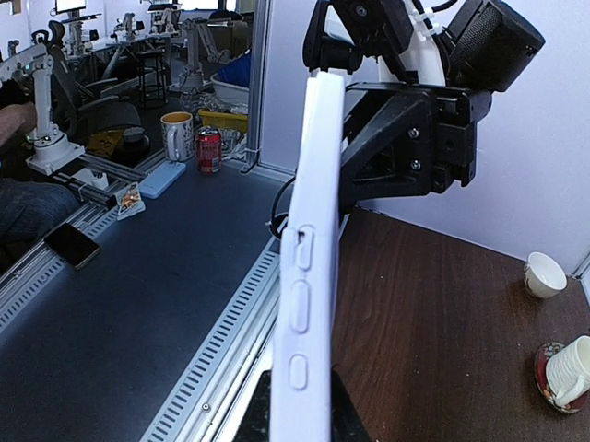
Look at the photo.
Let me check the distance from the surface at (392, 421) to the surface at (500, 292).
392 millimeters
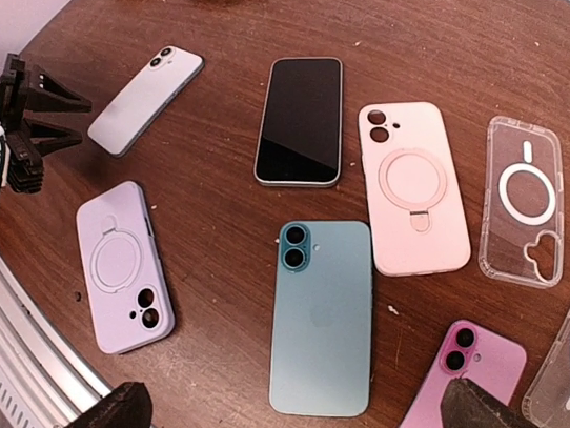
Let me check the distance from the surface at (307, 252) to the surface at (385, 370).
105 millimeters
